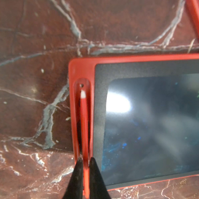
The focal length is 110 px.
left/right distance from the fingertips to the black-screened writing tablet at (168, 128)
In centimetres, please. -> 7.3cm to the right
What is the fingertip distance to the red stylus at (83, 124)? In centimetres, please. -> 3.9cm
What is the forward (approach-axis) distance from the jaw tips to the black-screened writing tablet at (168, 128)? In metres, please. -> 0.014m
